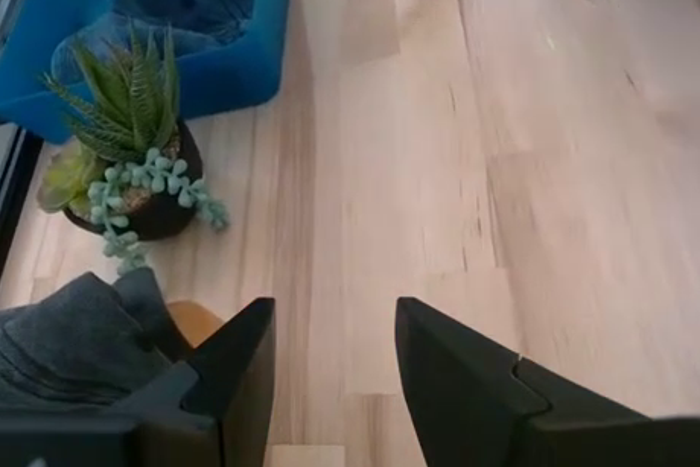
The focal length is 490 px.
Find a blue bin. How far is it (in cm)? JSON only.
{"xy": [230, 73], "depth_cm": 35.6}
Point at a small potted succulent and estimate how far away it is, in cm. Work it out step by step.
Location: (122, 178)
Edge pixels: (81, 45), (142, 239)
Span in pixels = sqrt((142 - 81)^2 + (239 - 45)^2) = 203 px
Physical span ≈ 12.1 cm
Distance from the camera = focal length * physical span / span in pixels = 490 * 12.1 / 203 = 29.2 cm
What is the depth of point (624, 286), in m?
0.251
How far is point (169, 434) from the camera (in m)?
0.043
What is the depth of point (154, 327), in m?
0.209
